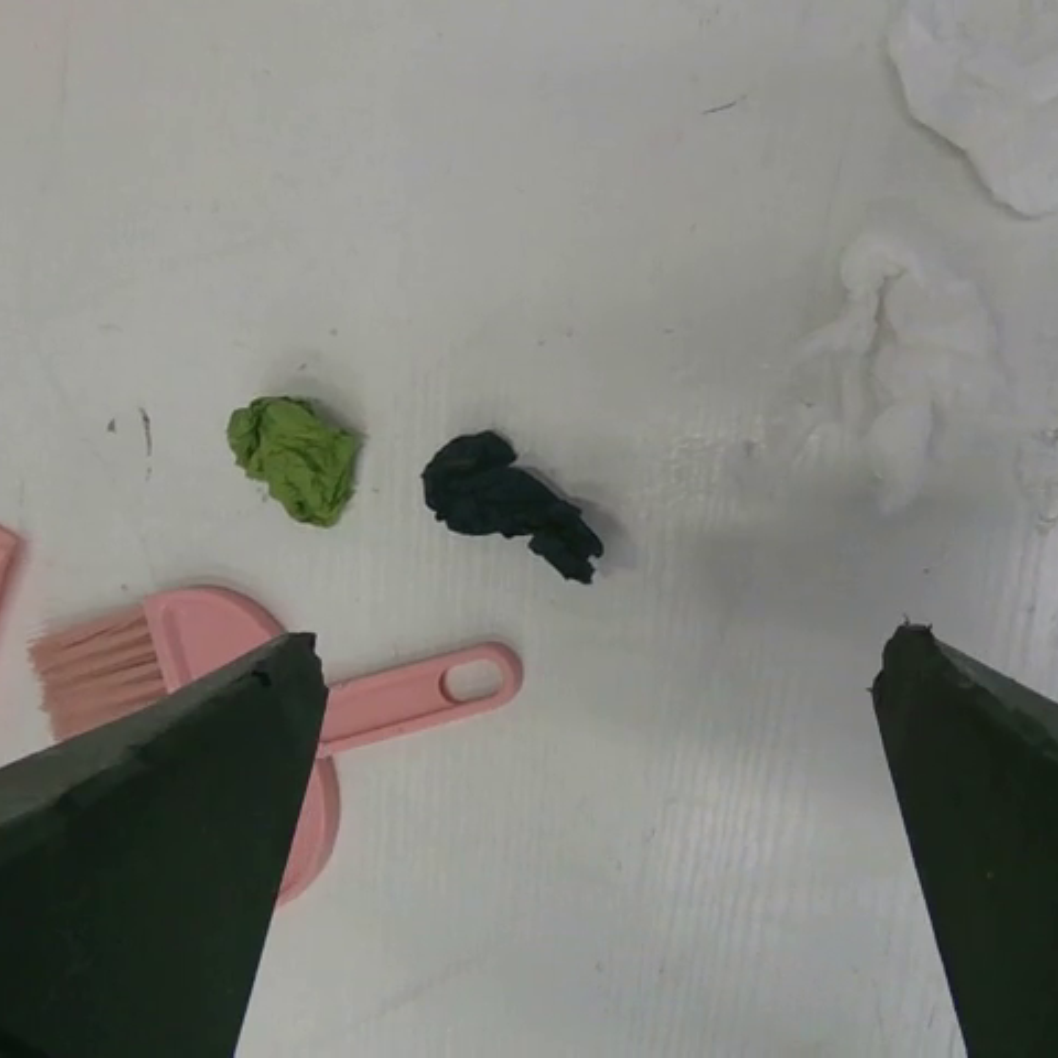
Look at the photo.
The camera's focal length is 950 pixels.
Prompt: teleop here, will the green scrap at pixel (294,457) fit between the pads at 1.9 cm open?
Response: no

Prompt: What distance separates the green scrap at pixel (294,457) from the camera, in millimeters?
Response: 306 mm

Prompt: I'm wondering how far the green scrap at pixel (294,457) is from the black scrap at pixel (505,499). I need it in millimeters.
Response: 73 mm

